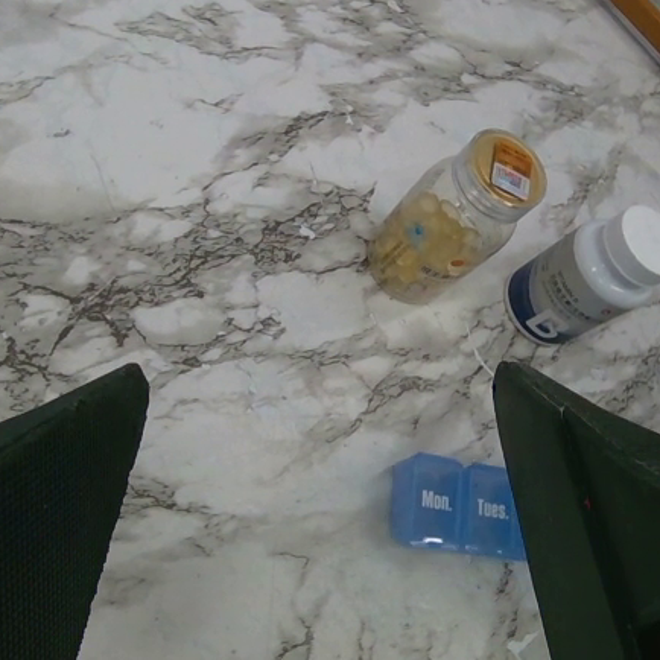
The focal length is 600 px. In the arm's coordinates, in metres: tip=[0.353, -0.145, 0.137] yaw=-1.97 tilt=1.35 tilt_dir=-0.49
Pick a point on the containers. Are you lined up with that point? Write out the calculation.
Containers: at (453, 505)
Spot straight below the gripper: (222, 467)
Error right in the image ≈ 0.098 m
Error up in the image ≈ -0.015 m
Image right, in the arm's axes = (cos(yaw), sin(yaw)) = (cos(-1.97), sin(-1.97)) = (-0.389, -0.921)
Image up, in the arm's axes = (-sin(yaw), cos(yaw)) = (0.921, -0.389)
Move = error right × image right + error up × image up = 0.098 × (-0.389, -0.921) + (-0.015) × (0.921, -0.389) = (-0.052, -0.084) m
Target = tip + move = (0.353, -0.145) + (-0.052, -0.084) = (0.301, -0.229) m
Distance to move = √((-0.052)² + (-0.084)²) = 0.099 m
Lined up (within 0.02 m)? 0.099 ≥ 0.02, so no
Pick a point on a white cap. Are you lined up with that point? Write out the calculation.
White cap: at (647, 245)
Spot straight below the gripper: (222, 467)
Error right in the image ≈ 0.173 m
Error up in the image ≈ 0.096 m
Image right, in the arm's axes = (cos(yaw), sin(yaw)) = (cos(-1.97), sin(-1.97)) = (-0.389, -0.921)
Image up, in the arm's axes = (-sin(yaw), cos(yaw)) = (0.921, -0.389)
Move = error right × image right + error up × image up = 0.173 × (-0.389, -0.921) + 0.096 × (0.921, -0.389) = (0.021, -0.197) m
Target = tip + move = (0.353, -0.145) + (0.021, -0.197) = (0.374, -0.342) m
Distance to move = √(0.021² + (-0.197)²) = 0.198 m
Lined up (within 0.02 m)? 0.198 ≥ 0.02, so no
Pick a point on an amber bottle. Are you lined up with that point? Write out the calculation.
Amber bottle: at (453, 213)
Spot straight below the gripper: (222, 467)
Error right in the image ≈ 0.076 m
Error up in the image ≈ 0.097 m
Image right, in the arm's axes = (cos(yaw), sin(yaw)) = (cos(-1.97), sin(-1.97)) = (-0.389, -0.921)
Image up, in the arm's axes = (-sin(yaw), cos(yaw)) = (0.921, -0.389)
Move = error right × image right + error up × image up = 0.076 × (-0.389, -0.921) + 0.097 × (0.921, -0.389) = (0.060, -0.108) m
Target = tip + move = (0.353, -0.145) + (0.060, -0.108) = (0.413, -0.253) m
Distance to move = √(0.060² + (-0.108)²) = 0.124 m
Lined up (within 0.02 m)? 0.124 ≥ 0.02, so no
